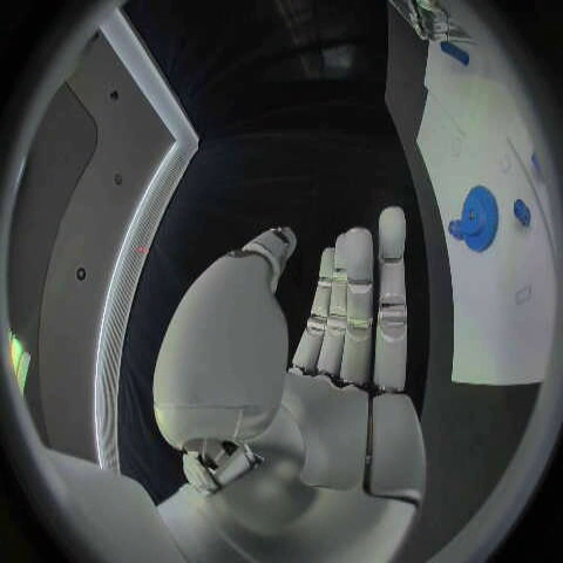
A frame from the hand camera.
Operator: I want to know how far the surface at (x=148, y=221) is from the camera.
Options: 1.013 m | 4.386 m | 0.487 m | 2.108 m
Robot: 1.013 m
